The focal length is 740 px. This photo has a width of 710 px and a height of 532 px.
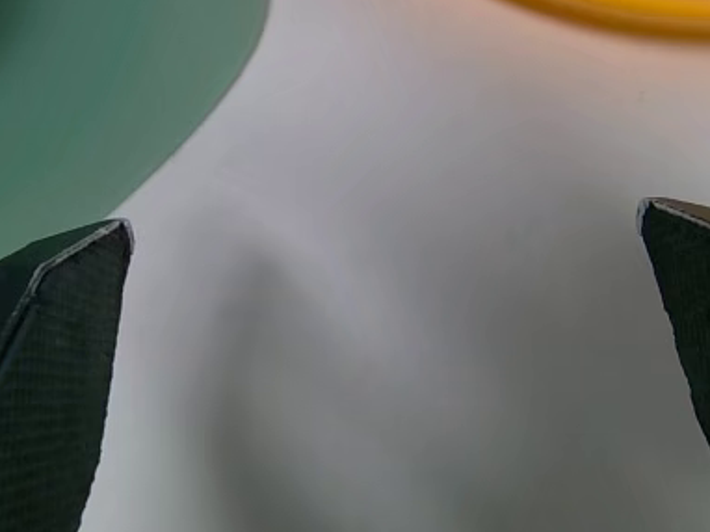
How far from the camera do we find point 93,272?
0.085 metres

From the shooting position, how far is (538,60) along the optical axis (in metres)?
0.183

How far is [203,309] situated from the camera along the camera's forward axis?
0.470 ft

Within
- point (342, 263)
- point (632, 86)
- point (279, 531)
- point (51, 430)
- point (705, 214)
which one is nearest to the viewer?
point (51, 430)

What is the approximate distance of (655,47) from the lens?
0.187 metres

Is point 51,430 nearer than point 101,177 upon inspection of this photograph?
Yes

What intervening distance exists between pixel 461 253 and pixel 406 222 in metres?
0.013

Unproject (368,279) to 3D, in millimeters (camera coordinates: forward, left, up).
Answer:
(149, -3, -3)

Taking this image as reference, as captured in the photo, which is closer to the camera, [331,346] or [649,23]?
[331,346]

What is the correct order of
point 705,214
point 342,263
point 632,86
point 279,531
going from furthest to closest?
point 632,86 > point 342,263 > point 279,531 > point 705,214

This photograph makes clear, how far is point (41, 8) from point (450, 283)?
125mm

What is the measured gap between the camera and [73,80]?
0.550ft

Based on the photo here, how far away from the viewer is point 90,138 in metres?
0.160

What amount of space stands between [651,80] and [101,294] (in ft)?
0.489

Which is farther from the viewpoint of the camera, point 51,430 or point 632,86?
point 632,86

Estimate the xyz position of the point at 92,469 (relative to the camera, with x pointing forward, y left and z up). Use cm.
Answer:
(8.3, 3.0, -2.3)

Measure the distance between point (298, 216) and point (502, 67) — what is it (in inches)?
2.65

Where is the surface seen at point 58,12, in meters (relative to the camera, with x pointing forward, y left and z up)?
(0.179, 0.076, 0.065)

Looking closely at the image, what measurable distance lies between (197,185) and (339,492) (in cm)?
7.0

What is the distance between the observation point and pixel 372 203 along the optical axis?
0.519ft

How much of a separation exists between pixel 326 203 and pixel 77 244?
3.19 inches

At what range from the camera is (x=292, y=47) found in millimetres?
180

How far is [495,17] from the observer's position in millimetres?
189
